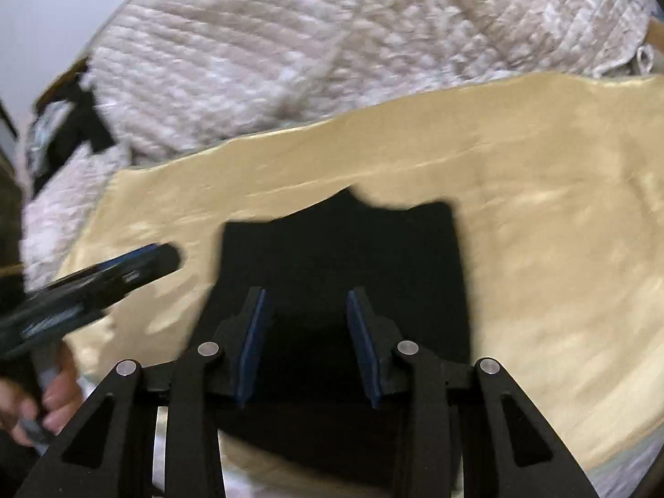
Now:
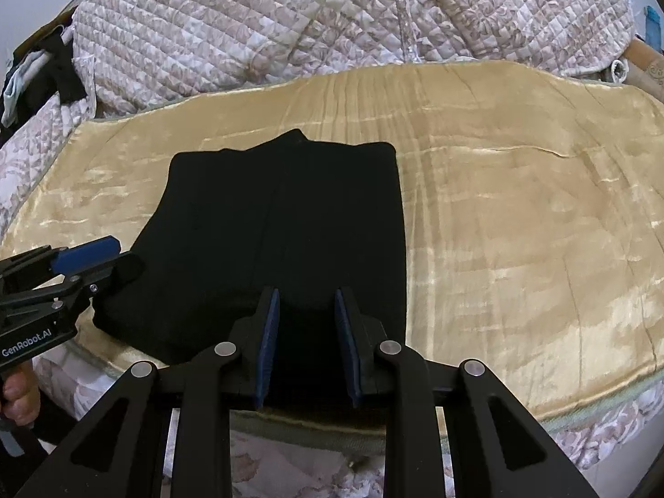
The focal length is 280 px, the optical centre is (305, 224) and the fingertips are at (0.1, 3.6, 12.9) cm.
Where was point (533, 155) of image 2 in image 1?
[587, 192]
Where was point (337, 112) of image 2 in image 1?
[385, 156]
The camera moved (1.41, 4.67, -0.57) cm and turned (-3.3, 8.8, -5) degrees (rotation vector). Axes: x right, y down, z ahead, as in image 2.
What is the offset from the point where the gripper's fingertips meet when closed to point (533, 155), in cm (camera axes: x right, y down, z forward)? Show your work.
In image 1: (587, 192)
Lens distortion: too large to triangulate
Depth by eye ≈ 18.4 cm
Right of the camera ≈ 20.6 cm
Down from the camera ≈ -6.2 cm
From the fingertips = (right, down, depth) - fingertips = (20.6, -6.2, 18.4) - (0.1, 3.6, 12.9) = (20.5, -9.8, 5.5) cm
Is that point where the fingertips would close? no
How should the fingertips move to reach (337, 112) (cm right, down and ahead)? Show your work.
In image 1: (385, 156)
Lens distortion: too large to triangulate
Depth by eye ≈ 31.1 cm
Right of the camera ≈ 3.8 cm
Down from the camera ≈ -13.2 cm
From the fingertips = (right, down, depth) - fingertips = (3.8, -13.2, 31.1) - (0.1, 3.6, 12.9) = (3.7, -16.8, 18.2) cm
Is that point where the fingertips would close? no
